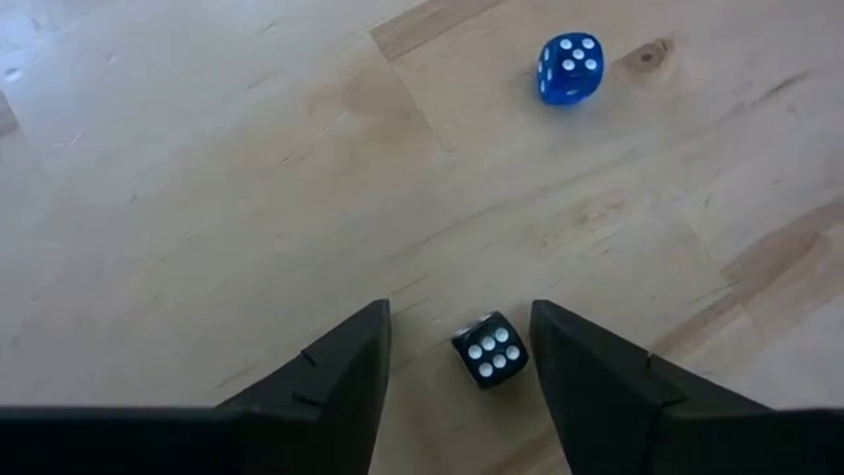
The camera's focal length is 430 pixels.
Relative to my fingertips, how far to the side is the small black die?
5 mm to the right
